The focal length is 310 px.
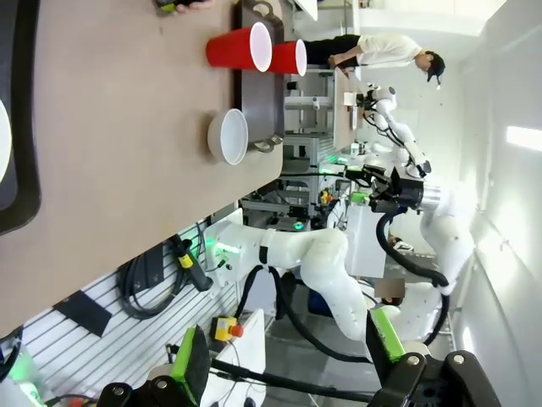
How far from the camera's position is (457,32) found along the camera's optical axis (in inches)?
106.26

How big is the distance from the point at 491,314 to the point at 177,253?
3321mm

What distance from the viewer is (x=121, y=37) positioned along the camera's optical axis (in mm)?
370

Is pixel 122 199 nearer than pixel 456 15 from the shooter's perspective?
Yes

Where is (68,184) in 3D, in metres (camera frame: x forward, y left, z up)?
(0.344, 0.256, 0.034)

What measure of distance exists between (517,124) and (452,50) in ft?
4.835

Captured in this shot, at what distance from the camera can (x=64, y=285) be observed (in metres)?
0.353

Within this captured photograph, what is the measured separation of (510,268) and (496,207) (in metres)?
0.753

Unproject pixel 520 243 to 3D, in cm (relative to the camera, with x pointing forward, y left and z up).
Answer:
(217.4, -241.8, -31.7)

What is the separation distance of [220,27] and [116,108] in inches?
14.26

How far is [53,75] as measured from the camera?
0.279 m

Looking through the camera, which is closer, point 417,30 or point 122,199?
point 122,199

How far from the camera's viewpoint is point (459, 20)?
2.627 metres

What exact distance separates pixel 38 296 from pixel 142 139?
297 millimetres

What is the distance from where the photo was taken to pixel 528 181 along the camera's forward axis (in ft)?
6.848

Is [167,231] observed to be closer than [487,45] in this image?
Yes

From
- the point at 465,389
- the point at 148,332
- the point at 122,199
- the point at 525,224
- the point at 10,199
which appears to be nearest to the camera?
the point at 465,389

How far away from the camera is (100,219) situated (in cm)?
41.7

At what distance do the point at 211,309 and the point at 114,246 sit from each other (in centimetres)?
68.8

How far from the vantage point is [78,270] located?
378mm

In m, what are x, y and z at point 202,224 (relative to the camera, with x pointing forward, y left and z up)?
(0.921, 0.188, -0.043)

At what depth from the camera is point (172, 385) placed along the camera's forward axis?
0.280ft

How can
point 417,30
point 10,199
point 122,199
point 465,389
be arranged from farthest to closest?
point 417,30 → point 122,199 → point 10,199 → point 465,389
